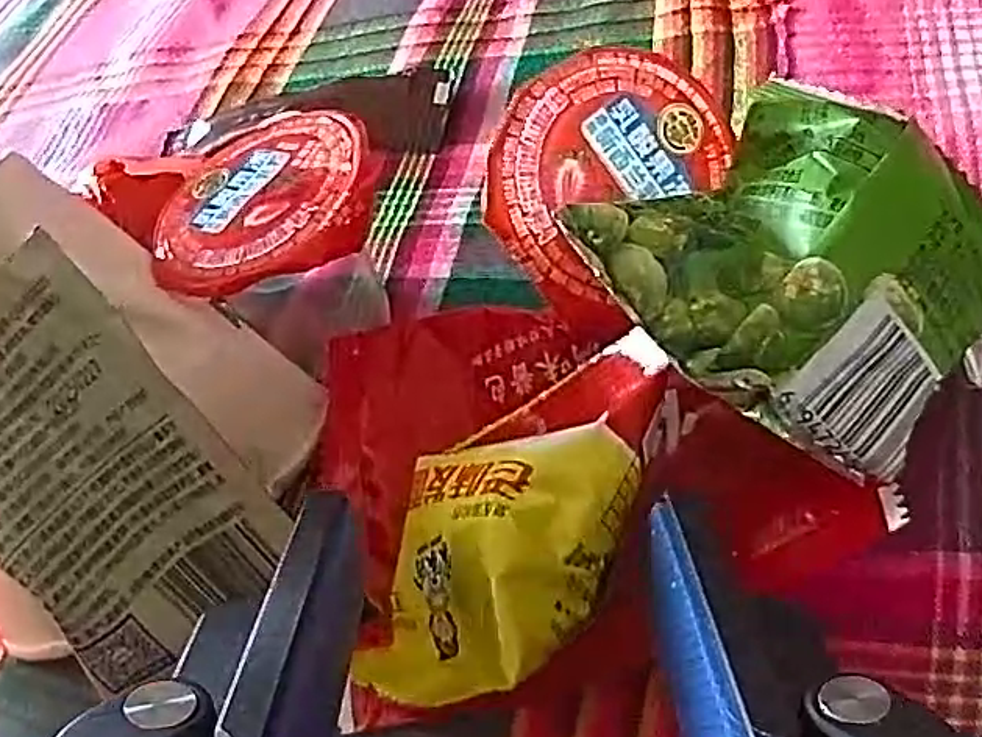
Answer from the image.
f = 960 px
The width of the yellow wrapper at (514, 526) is 1 in.
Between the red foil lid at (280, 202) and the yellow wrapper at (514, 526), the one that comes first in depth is the yellow wrapper.
